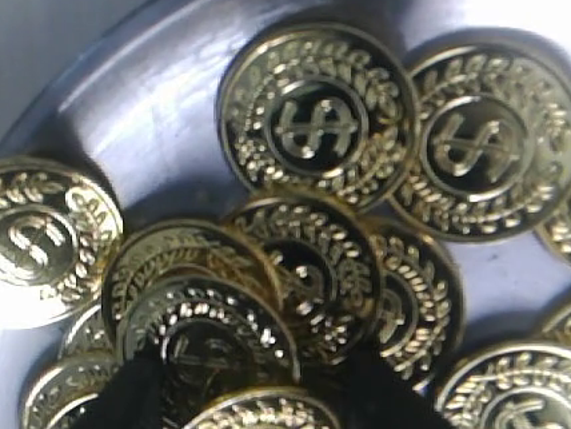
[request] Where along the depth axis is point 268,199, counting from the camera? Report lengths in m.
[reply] Approximately 0.119 m.
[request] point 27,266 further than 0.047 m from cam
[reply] Yes.
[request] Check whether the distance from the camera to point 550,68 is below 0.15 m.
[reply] Yes.
